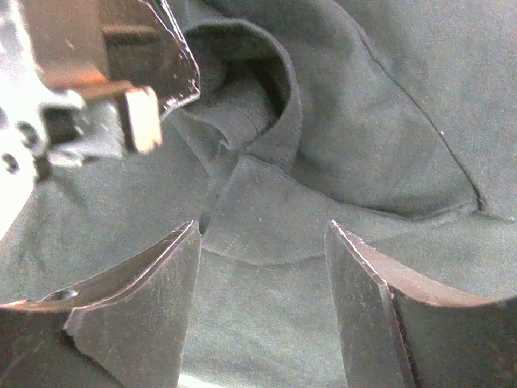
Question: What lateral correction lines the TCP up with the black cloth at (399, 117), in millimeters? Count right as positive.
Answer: 62

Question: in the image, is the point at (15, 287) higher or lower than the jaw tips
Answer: lower

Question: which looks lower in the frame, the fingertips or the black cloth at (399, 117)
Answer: the fingertips

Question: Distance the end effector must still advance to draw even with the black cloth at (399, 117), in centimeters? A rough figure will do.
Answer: 4

